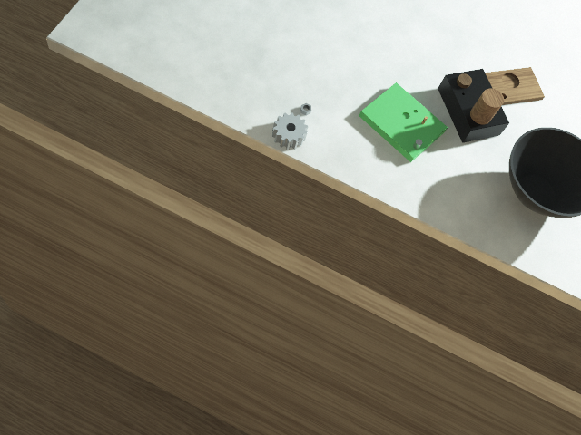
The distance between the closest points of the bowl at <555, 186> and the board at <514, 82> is 4 in.
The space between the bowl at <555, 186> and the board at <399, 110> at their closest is 4 in.
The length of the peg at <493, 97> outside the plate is 2 in.
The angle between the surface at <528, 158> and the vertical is 34°.
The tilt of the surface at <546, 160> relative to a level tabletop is 55°.
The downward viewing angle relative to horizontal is 64°.
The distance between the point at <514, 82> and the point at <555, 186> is 8 in.
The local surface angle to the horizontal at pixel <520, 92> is 1°.
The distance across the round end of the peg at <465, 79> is 1 in.
